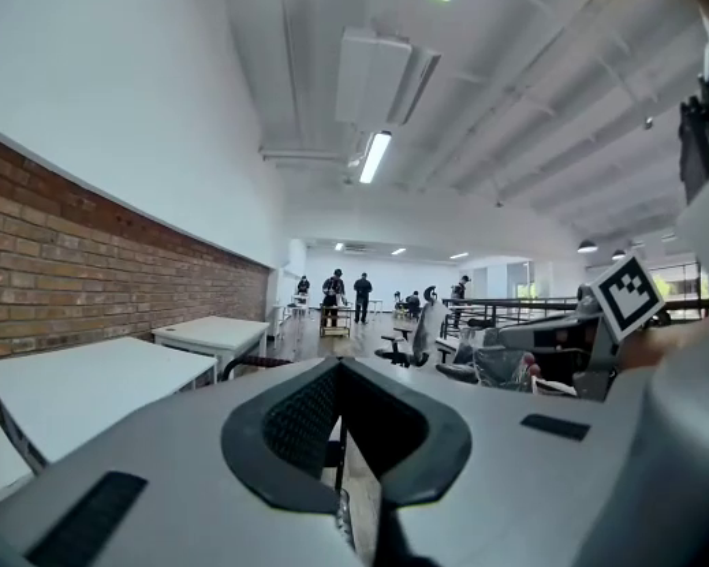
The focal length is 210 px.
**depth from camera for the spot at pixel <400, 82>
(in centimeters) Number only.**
127.9

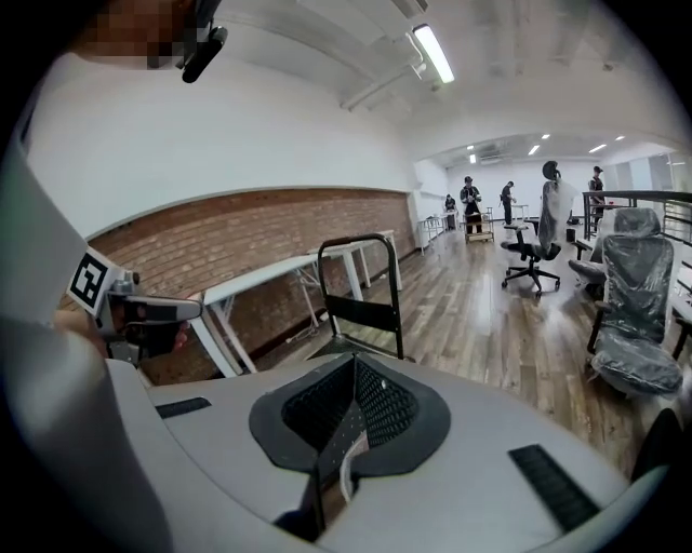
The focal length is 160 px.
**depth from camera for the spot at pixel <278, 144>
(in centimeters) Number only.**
121.6

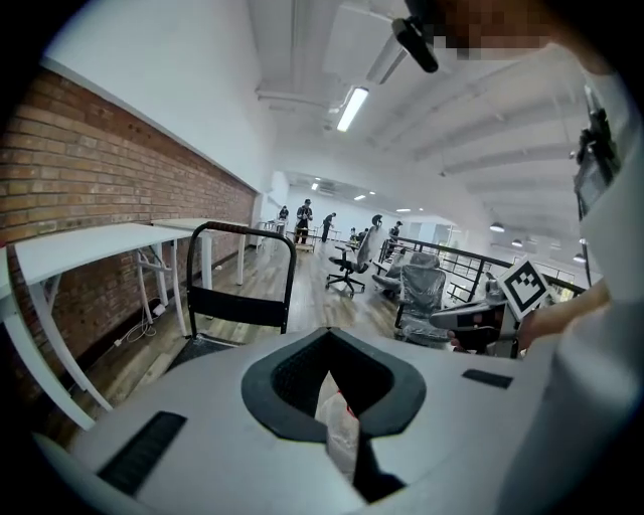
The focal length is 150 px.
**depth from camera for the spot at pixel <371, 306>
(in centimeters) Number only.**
190.2

